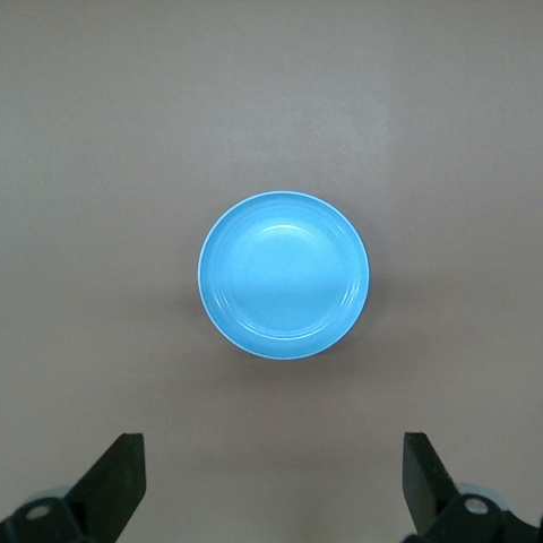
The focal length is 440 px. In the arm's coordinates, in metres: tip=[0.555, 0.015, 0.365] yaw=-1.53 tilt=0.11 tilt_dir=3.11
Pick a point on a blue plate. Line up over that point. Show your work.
Blue plate: pixel (283, 272)
Where the gripper would land: (296, 268)
Gap right in the image ≈ -0.016 m
Gap up in the image ≈ -0.003 m
Image right, in the arm's axes = (cos(yaw), sin(yaw)) = (cos(-1.53), sin(-1.53)) = (0.041, -0.999)
Image up, in the arm's axes = (-sin(yaw), cos(yaw)) = (0.999, 0.041)
Move = gap right * image right + gap up * image up = -0.016 * (0.041, -0.999) + (-0.003) * (0.999, 0.041) = (-0.004, 0.016) m
New position = tip + move = (0.555, 0.015) + (-0.004, 0.016) = (0.551, 0.031) m
Distance to move = sqrt((-0.004)^2 + 0.016^2) = 0.016 m
Lined up to begin with (within 0.02 m)? 0.016 < 0.02, so yes
